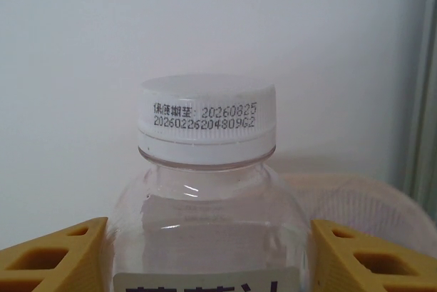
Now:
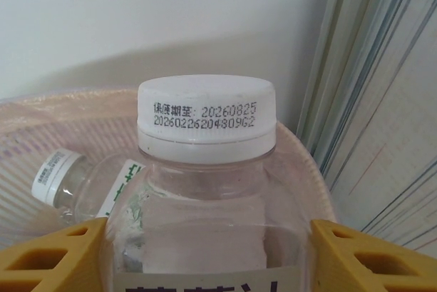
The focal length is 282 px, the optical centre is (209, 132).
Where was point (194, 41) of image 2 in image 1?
[318, 147]
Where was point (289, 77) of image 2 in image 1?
[389, 171]
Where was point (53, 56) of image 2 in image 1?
hidden
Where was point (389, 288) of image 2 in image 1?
on the gripper
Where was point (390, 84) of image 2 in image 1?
out of view
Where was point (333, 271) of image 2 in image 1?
on the gripper
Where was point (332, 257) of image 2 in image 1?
on the gripper
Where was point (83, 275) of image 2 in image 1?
on the gripper
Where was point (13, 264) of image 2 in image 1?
on the gripper
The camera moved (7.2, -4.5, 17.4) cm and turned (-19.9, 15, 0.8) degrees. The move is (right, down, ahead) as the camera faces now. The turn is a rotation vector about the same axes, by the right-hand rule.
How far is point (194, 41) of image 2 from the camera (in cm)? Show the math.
Same point in image 1: (318, 147)
Lens distortion: small
With the camera's turn undone = (318, 147) rotated by (19.9, -15, -0.8) degrees = (241, 47)
Parallax in x = 241 - 194 = 47 px
Pixels from centre = 241 - 209 = 32 px
Depth = (focal length * move right - pixels from centre * move ahead) / parallax = (282 * 7.2 - 32 * 17.4) / 47 = (2030.4 - 556.8) / 47 = 1473.6 / 47 = 31.4 cm
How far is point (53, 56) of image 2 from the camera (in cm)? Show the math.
Same point in image 1: hidden, so can't triangulate
Estimated depth ≈ 28.1 cm
